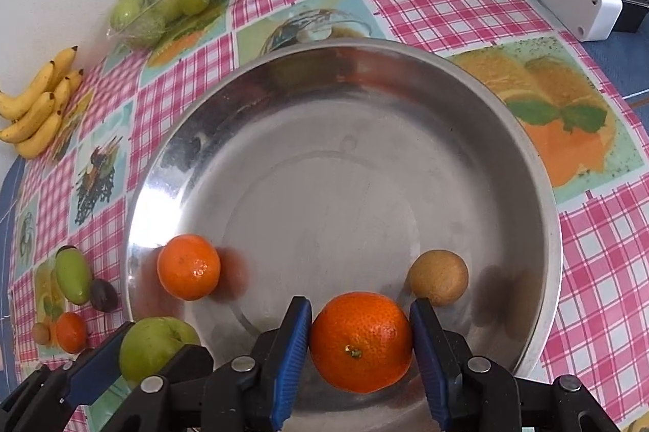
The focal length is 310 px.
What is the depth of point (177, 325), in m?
0.112
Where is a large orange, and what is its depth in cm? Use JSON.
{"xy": [361, 343], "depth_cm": 10.4}
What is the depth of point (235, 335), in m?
0.158
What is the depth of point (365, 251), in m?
0.156
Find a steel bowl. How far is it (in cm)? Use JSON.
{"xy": [327, 163], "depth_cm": 17.4}
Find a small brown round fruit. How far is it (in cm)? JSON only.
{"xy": [437, 276], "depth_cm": 12.5}
